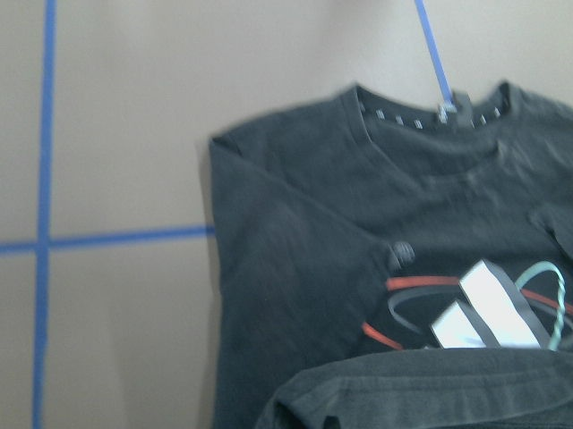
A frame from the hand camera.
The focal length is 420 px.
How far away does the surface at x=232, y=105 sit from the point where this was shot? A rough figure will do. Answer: approximately 0.41 metres
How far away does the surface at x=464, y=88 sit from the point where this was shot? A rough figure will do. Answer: approximately 0.46 metres
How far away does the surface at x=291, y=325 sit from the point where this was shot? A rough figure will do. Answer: approximately 0.34 metres
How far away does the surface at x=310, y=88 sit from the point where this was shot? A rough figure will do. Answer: approximately 0.43 metres
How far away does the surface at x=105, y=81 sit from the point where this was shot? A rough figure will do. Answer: approximately 0.39 metres
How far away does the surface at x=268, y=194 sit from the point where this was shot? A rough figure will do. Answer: approximately 0.38 metres
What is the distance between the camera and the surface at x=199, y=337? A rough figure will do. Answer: approximately 0.34 metres
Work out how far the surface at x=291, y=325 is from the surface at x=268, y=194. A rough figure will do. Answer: approximately 0.12 metres
